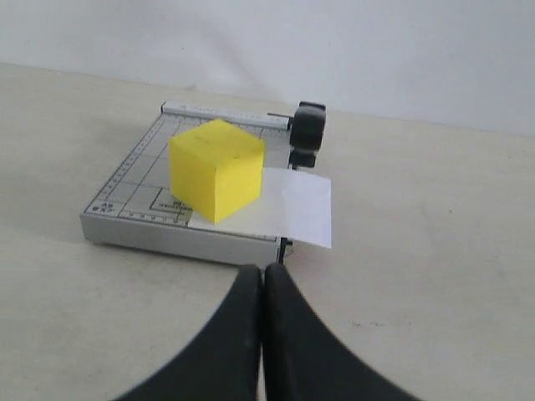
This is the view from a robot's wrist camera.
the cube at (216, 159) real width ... 8.4 centimetres
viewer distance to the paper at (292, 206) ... 39.4 centimetres
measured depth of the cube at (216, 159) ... 34.1 centimetres
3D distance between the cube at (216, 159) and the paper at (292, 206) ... 9.6 centimetres
